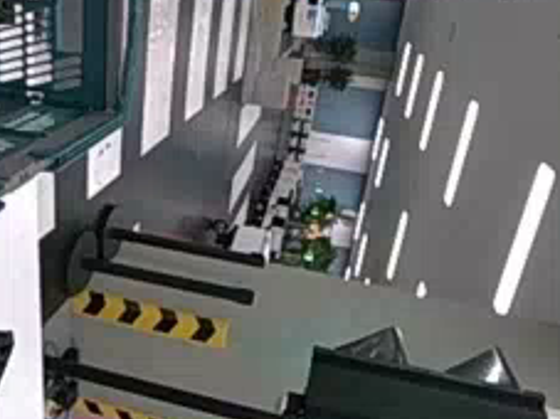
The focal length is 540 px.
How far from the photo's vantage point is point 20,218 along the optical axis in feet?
1.931

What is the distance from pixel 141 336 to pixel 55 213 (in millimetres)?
798

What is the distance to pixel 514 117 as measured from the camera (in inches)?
195.69

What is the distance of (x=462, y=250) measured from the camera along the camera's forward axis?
580.7 centimetres

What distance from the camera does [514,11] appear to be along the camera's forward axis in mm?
5473

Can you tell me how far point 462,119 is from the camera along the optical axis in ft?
22.030

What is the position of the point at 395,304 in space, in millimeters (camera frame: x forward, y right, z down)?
(3099, 628, 522)

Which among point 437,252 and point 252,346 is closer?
point 252,346

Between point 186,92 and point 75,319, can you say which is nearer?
point 75,319

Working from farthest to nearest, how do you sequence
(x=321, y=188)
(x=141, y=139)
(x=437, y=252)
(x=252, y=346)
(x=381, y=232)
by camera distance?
(x=321, y=188), (x=381, y=232), (x=437, y=252), (x=141, y=139), (x=252, y=346)

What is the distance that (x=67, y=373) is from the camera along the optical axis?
1.775 meters

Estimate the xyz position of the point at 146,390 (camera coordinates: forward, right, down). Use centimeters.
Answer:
(176.1, -44.3, 60.0)

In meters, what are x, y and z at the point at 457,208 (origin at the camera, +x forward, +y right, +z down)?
(6.282, 1.959, -0.024)

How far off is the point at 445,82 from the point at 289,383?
6.414 meters

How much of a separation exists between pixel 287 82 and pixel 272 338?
4.851 meters

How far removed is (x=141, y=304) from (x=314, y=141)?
12792mm

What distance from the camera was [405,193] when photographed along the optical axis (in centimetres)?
930.0

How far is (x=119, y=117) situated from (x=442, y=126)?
7751 millimetres

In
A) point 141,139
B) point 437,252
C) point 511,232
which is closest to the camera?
point 141,139

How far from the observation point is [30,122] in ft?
1.291

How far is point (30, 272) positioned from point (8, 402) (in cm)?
17.0

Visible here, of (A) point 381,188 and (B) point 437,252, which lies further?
(A) point 381,188

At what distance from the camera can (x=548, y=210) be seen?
13.013 feet
